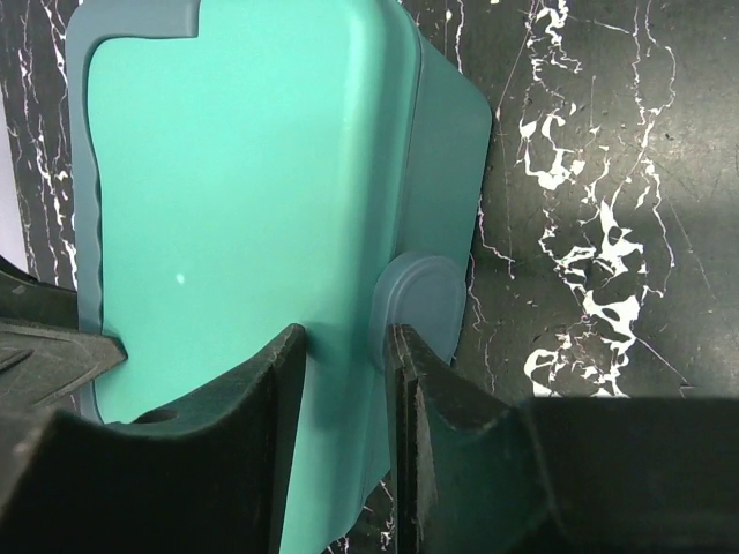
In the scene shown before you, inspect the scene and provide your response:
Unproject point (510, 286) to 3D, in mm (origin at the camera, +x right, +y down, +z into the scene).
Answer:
(83, 3, 269)

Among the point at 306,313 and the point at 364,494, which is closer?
the point at 306,313

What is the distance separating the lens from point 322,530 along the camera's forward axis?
166mm

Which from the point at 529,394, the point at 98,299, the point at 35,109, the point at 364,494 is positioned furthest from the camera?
the point at 35,109

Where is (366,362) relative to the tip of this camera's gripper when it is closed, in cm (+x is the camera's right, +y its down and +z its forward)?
(0.7, 1.1, 0.5)

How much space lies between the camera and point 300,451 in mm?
158

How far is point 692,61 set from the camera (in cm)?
21.3

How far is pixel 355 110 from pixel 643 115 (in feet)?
0.574

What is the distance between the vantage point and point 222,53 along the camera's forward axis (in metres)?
0.147

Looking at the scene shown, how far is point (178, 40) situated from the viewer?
0.510 feet

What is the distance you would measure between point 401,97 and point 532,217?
149 mm

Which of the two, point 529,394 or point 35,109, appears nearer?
point 529,394

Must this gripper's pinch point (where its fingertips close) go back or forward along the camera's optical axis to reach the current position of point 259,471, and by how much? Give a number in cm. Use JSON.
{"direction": "back", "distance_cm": 7.1}

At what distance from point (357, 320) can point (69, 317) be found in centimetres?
20.3

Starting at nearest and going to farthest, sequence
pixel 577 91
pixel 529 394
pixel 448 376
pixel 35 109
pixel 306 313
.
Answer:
pixel 448 376
pixel 306 313
pixel 577 91
pixel 529 394
pixel 35 109

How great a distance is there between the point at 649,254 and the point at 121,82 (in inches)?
10.05

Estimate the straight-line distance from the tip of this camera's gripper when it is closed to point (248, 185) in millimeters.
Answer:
58

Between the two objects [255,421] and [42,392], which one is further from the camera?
[42,392]

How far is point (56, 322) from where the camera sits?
0.257 meters

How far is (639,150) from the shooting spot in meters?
0.228

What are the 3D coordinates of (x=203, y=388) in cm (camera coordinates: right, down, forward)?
(-3.3, 2.1, 8.9)

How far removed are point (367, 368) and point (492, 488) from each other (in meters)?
0.113

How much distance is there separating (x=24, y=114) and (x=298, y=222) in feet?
1.673

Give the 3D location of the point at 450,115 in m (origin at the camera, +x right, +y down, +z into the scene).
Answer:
(0.033, -0.067, 0.183)

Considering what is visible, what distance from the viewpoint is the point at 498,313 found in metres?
0.275

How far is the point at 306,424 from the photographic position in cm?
15.5

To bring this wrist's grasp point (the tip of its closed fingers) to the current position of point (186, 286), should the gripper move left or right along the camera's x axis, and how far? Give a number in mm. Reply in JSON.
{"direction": "left", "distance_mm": 62}
